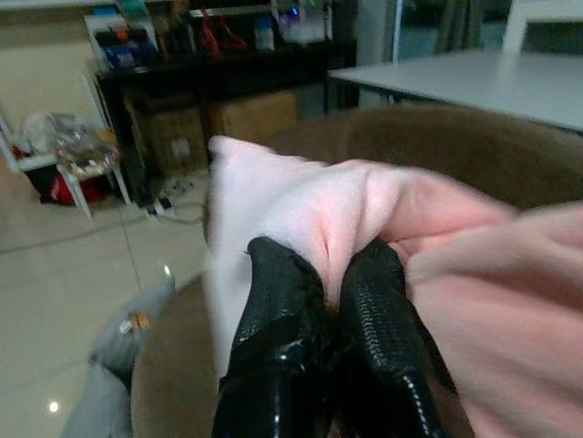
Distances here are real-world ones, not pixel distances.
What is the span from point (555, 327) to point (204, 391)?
1.966 ft

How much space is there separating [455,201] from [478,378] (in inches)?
2.08

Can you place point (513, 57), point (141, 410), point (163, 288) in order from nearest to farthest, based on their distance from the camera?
point (141, 410) → point (163, 288) → point (513, 57)

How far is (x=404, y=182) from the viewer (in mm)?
105

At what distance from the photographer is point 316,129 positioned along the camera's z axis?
81.4cm

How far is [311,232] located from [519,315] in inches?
1.74

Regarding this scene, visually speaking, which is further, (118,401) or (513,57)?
(513,57)

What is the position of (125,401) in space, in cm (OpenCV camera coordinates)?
(-30.0, 33.5, 66.7)

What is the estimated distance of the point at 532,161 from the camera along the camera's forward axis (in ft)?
1.752

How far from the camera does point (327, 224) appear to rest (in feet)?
0.268

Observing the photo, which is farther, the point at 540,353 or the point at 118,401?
the point at 118,401

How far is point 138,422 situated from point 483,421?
0.642 m

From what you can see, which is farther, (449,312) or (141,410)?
(141,410)

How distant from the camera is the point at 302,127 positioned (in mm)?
825

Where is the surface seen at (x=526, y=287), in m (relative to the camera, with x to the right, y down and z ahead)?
(0.048, 0.014, 0.074)

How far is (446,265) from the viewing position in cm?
9.1

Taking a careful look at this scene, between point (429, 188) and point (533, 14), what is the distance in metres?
1.363

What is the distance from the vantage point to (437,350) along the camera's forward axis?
0.060 meters

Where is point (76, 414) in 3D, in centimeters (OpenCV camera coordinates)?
(-37.3, 34.4, 64.1)

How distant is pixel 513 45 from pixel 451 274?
1417mm

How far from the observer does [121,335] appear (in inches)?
29.97

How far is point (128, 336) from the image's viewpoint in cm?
76.8

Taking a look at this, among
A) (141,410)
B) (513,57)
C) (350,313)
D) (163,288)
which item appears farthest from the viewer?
(513,57)
